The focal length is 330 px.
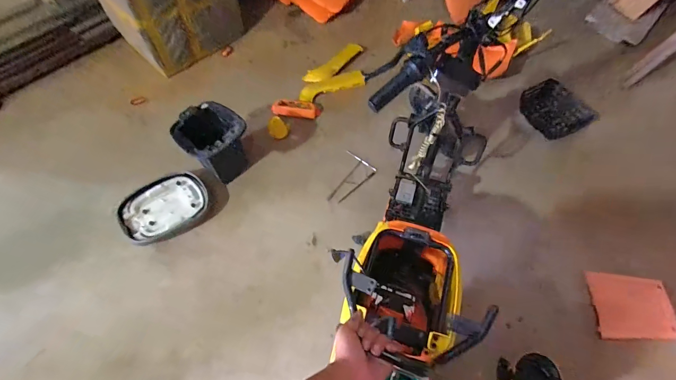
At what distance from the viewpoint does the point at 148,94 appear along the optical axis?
69.91 inches

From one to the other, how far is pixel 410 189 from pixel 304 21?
137.6 centimetres

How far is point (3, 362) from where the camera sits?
4.168 feet

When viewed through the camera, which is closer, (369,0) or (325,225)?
(325,225)

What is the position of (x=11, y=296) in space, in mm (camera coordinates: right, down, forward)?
(-1380, 452, 1387)

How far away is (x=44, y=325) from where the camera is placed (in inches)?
51.82

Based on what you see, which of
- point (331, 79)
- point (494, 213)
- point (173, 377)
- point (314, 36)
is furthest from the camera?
point (314, 36)

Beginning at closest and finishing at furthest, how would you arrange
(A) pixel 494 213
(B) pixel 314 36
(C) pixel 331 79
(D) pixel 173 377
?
(D) pixel 173 377
(A) pixel 494 213
(C) pixel 331 79
(B) pixel 314 36

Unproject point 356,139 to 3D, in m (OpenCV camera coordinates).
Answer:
(0.093, -0.251, 1.625)

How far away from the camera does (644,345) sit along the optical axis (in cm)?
141.1

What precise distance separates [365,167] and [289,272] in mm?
603

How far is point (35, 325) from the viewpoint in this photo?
130.9 cm

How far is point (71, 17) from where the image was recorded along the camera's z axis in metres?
1.681

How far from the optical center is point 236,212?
1502 millimetres

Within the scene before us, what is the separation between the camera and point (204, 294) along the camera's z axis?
56.59 inches

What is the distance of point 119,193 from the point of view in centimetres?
172.2

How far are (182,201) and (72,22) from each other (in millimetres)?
1188

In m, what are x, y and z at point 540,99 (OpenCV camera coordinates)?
(1.102, -0.492, 1.787)

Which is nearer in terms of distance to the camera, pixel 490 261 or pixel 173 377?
pixel 173 377

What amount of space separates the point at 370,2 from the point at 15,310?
2.452m

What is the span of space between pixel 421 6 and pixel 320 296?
1913 mm

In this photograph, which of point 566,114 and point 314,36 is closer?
point 566,114

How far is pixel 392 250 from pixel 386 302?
0.577 ft
